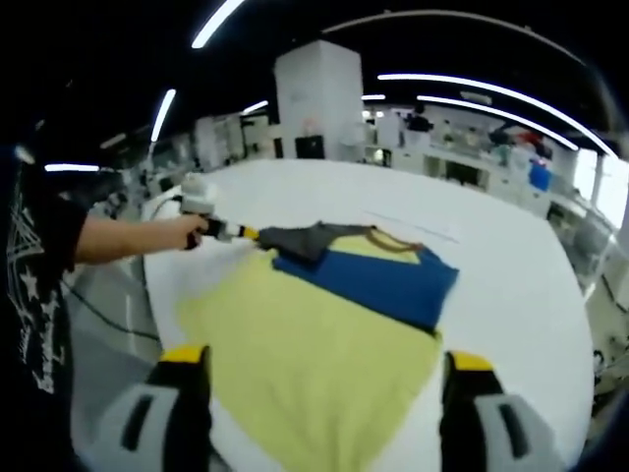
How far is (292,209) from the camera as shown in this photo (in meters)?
0.617

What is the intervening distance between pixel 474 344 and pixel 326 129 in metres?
2.972

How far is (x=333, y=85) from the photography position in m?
2.236

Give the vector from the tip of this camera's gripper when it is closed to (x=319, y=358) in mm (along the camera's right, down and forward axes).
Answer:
(-15, 71, 101)

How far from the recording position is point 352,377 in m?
0.205

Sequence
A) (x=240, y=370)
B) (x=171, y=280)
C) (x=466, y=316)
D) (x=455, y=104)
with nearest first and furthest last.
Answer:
(x=240, y=370)
(x=466, y=316)
(x=171, y=280)
(x=455, y=104)

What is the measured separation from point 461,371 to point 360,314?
215 mm

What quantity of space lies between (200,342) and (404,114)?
5204 mm

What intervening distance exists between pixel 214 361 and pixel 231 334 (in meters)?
0.049

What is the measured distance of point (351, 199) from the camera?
2.185ft

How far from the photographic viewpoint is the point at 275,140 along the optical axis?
121.93 inches

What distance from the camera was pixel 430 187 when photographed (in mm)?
777

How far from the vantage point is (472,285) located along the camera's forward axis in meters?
0.301

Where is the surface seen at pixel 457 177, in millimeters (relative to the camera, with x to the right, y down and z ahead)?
(2125, -1221, 2596)

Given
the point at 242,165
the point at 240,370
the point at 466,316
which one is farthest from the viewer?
the point at 242,165

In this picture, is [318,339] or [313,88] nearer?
[318,339]

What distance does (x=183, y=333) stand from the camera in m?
0.256

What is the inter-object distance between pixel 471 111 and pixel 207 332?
736.0 centimetres

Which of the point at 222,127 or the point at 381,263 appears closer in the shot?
the point at 381,263

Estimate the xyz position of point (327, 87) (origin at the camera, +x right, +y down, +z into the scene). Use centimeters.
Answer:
(6.4, -235.8, 219.3)

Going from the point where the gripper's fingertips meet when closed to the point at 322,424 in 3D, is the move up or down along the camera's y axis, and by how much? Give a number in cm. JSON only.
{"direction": "down", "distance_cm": 11.9}

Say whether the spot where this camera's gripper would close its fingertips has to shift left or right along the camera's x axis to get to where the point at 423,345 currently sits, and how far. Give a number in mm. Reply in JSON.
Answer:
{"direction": "right", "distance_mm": 118}

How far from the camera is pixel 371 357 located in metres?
0.223

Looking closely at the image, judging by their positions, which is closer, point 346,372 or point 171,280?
point 346,372

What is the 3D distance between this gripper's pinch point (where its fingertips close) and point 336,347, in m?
0.128

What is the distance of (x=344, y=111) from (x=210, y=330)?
10.771ft

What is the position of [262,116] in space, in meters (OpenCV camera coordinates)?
(-1.720, -3.944, 4.743)
